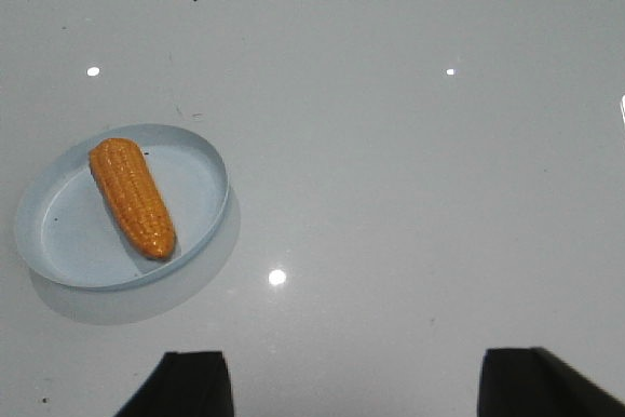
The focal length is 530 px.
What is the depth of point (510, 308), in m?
0.403
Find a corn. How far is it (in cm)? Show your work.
Location: (121, 173)
Edge pixels: (112, 211), (157, 188)
Size in the image = √((157 - 112)² + (211 - 188)²) = 51 px
Actual size ≈ 4.0 cm
Distance = focal length · actual size / size in the image = 530 · 4.0 / 51 = 41.6 cm
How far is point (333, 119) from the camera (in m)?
0.535
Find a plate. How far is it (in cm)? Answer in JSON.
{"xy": [70, 242], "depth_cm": 46.5}
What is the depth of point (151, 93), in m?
0.576
